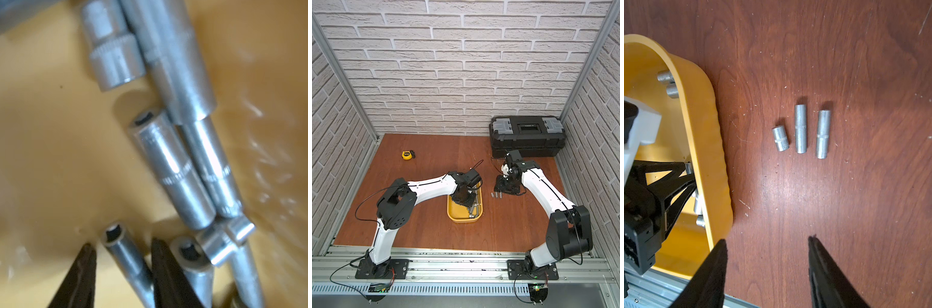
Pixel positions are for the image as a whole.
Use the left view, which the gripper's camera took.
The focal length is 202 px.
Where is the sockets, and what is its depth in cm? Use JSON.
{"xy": [172, 172], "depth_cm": 7.7}
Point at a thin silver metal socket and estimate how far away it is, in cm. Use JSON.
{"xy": [124, 256], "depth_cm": 8.5}
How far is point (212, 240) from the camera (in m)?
0.083
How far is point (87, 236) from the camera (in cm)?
9.1
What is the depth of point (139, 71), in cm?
6.6
